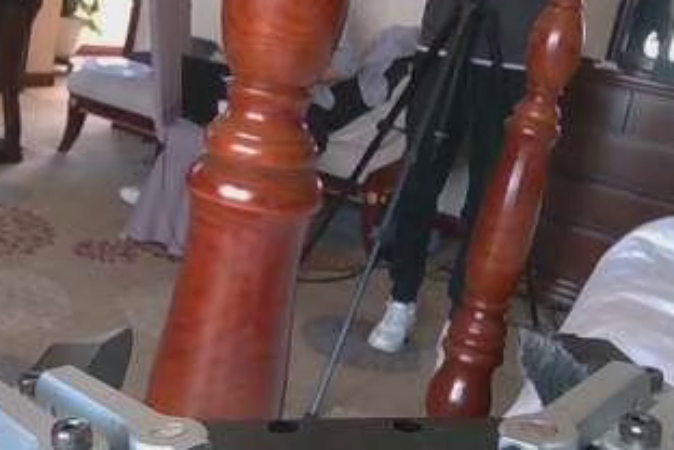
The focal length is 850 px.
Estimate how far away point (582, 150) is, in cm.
315.5
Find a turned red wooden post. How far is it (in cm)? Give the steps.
Position in the image: (223, 349)
Endpoints: (224, 4), (341, 25)
Size in pixels = sqrt((341 - 224)^2 + (25 - 4)^2) = 119 px
Actual size ≈ 7.3 cm
Depth = focal length * actual size / size in pixels = 850 * 7.3 / 119 = 52.1 cm
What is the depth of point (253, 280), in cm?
54.6
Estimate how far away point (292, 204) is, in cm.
54.0
